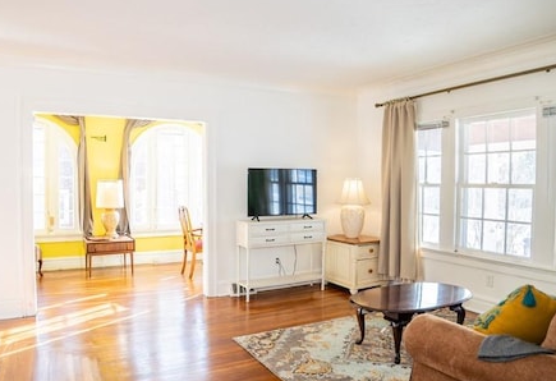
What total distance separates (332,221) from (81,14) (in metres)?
4.10

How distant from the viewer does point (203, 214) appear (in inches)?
199

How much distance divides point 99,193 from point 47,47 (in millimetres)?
2838

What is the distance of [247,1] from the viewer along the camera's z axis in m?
2.84

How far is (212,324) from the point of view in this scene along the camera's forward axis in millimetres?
4044

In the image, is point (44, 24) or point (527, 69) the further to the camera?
point (527, 69)

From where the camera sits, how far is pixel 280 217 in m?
5.38

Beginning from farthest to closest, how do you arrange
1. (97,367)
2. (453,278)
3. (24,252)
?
(453,278)
(24,252)
(97,367)

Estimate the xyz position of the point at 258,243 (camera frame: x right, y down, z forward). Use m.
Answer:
(-0.24, 0.63, 4.94)

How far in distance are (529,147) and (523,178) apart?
29 cm

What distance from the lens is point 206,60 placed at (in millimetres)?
4157

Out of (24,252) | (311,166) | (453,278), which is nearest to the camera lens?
(24,252)

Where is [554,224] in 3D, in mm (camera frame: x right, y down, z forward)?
(2435, 304, 4065)

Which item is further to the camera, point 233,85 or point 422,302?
point 233,85

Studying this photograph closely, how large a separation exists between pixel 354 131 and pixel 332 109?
47 centimetres

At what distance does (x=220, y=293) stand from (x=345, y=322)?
162 cm

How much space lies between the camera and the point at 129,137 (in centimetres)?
662

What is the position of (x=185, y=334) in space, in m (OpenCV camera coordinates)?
(-0.85, 1.31, 3.74)

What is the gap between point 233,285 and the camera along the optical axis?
16.8ft

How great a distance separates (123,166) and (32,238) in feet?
8.87

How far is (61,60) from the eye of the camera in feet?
12.8

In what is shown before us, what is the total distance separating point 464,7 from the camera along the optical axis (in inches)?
124

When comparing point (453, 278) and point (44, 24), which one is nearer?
point (44, 24)
